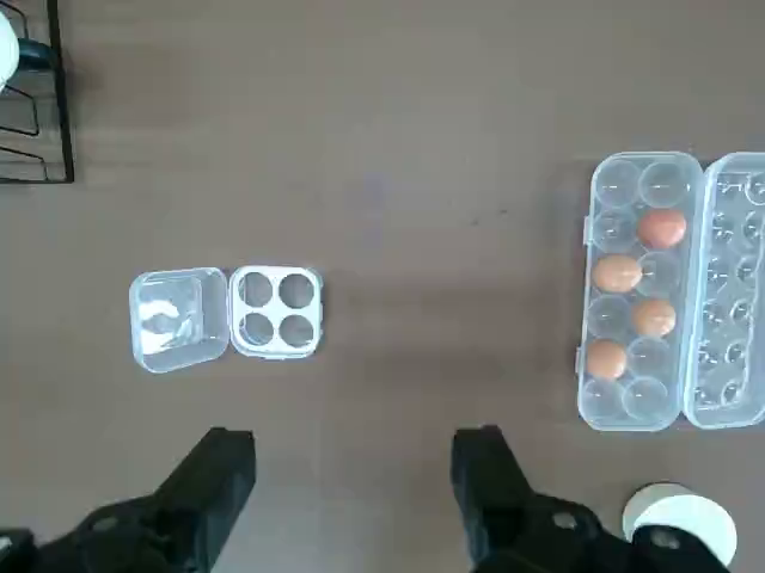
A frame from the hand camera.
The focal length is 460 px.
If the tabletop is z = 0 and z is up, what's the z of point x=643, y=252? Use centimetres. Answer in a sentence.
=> Its height is 2.2 cm.
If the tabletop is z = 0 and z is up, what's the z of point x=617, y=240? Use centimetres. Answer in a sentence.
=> It's 1.7 cm up.
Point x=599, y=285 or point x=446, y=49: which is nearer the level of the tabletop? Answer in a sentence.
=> It's point x=446, y=49.
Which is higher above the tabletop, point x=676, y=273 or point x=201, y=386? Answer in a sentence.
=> It's point x=676, y=273.
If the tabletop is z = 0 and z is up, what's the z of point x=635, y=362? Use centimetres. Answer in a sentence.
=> Its height is 1.7 cm.
